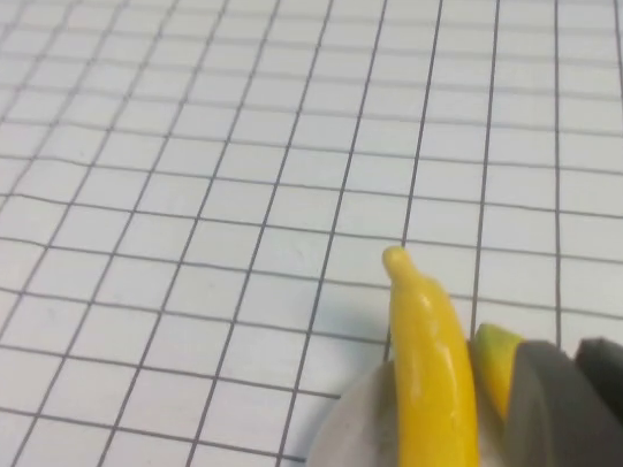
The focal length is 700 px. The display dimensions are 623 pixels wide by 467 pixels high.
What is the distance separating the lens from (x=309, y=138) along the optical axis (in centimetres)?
54.5

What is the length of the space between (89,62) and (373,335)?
383 mm

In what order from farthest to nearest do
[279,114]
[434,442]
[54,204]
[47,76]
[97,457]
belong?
1. [47,76]
2. [279,114]
3. [54,204]
4. [97,457]
5. [434,442]

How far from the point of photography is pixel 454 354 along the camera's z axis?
0.34 metres

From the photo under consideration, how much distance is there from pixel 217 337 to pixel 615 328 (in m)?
0.24

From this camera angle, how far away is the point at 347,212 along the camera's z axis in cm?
49.2

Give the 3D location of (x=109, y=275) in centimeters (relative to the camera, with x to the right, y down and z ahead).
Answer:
(-13.7, 2.9, 47.3)

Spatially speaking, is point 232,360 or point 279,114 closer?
point 232,360

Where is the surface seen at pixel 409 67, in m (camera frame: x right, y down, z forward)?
(0.081, -0.138, 0.589)

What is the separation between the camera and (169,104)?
0.59m

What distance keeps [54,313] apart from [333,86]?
284 mm

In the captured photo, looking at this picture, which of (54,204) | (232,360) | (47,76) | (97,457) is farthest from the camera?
(47,76)

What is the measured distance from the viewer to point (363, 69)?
1.945 ft

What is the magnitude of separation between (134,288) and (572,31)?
0.42 metres

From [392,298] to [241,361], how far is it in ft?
0.34

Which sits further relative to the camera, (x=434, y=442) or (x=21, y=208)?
(x=21, y=208)

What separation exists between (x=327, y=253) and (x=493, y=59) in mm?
239

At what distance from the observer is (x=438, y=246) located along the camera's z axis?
0.47m

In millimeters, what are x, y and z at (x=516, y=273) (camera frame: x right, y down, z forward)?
(130, 25, 446)

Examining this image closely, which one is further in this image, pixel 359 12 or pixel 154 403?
pixel 359 12

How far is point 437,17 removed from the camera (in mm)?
630

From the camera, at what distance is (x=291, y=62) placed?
1.993 feet

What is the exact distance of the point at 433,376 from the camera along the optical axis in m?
0.34
